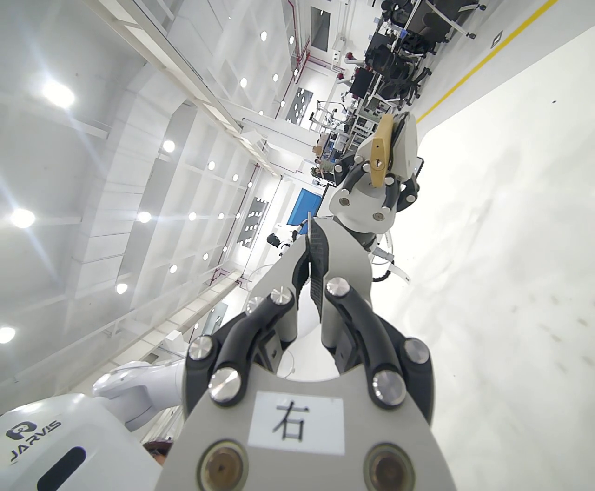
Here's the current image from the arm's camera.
- the point at (x=468, y=118) range from camera: 0.44 metres.
- distance between the point at (x=132, y=194) and the point at (x=468, y=118): 3.90 metres.
- z offset the point at (x=177, y=141) from the point at (x=145, y=114): 0.81 metres.
- the point at (x=283, y=61) to the point at (x=475, y=80) depth separation: 3.32 metres.
- distance from camera to the point at (x=280, y=96): 6.12 metres.
- the point at (x=145, y=114)–the point at (x=283, y=61) distance: 3.76 metres.
- estimated depth of the point at (x=132, y=194): 3.15 metres.
- the point at (x=280, y=96) distance from the point at (x=177, y=141): 3.58 metres.
